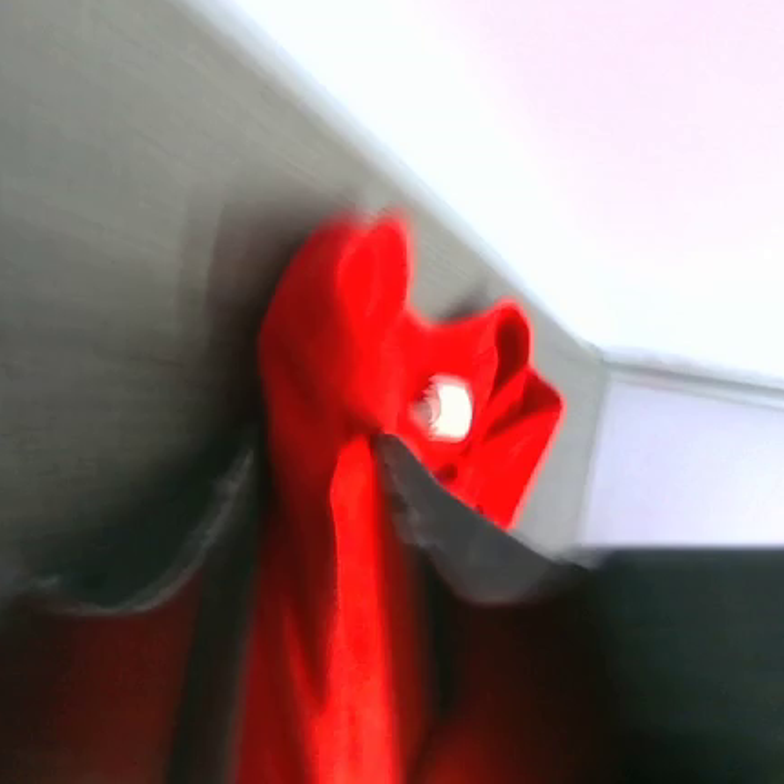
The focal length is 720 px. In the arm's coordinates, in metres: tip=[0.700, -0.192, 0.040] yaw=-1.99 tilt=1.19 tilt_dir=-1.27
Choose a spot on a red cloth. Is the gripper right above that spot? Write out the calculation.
Red cloth: at (334, 365)
Going straight down, the gripper lands at: (264, 428)
Offset right in the image ≈ -0.007 m, ignoring height (the point only appears right of the landing spot because of the viewpoint)
Offset up in the image ≈ 0.018 m
Image right, in the arm's axes = (cos(yaw), sin(yaw)) = (cos(-1.99), sin(-1.99)) = (-0.407, -0.913)
Image up, in the arm's axes = (-sin(yaw), cos(yaw)) = (0.913, -0.407)
Move = offset right × image right + offset up × image up = -0.007 × (-0.407, -0.913) + 0.018 × (0.913, -0.407) = (0.019, -0.001) m
Goal = tip + move = (0.700, -0.192) + (0.019, -0.001) = (0.719, -0.193) m
Distance to move = √(0.019² + (-0.001)²) = 0.019 m
Lined up (within 0.02 m)? 0.019 < 0.02, so yes
